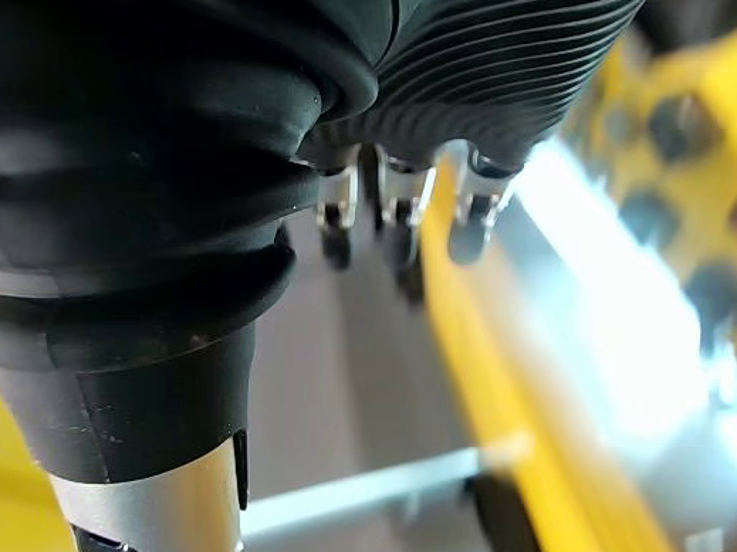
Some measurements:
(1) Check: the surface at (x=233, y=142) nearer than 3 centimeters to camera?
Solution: no
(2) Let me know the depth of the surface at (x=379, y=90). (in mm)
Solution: Estimated at 91 millimeters.
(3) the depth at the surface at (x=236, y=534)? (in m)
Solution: It's 0.087 meters away.
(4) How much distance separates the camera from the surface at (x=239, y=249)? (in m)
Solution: The camera is 0.064 meters from the surface at (x=239, y=249).
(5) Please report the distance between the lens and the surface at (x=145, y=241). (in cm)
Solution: 5.1 centimeters or so.
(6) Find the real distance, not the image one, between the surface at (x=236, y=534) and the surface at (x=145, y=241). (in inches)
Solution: approx 2.7 inches
